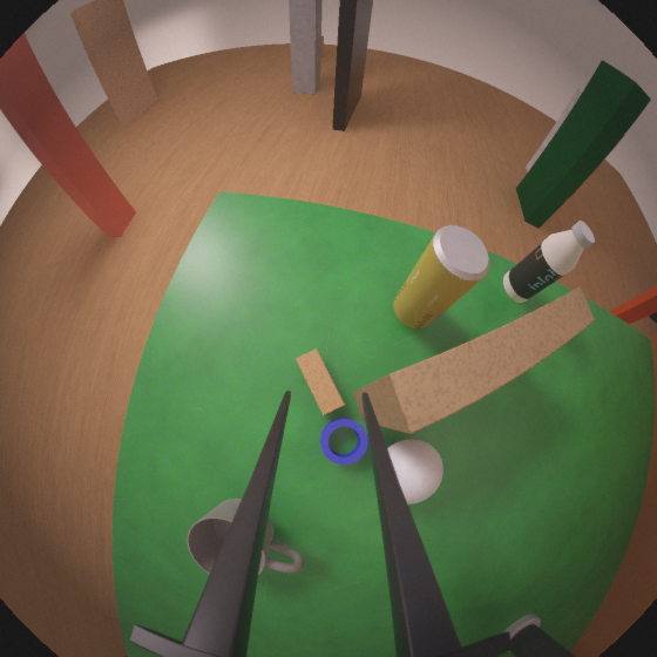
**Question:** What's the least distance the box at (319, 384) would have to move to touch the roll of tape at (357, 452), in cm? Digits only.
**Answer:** 1.0

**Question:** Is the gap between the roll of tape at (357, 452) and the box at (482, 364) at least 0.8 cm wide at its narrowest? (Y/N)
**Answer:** N.

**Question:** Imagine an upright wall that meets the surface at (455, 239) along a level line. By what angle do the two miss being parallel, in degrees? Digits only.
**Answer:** 90

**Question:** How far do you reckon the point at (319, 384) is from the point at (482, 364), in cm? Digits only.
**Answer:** 16.6

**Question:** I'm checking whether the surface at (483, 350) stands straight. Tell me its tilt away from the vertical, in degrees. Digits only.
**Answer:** 90

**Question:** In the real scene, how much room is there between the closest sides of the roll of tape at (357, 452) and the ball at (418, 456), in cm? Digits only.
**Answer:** 1.6

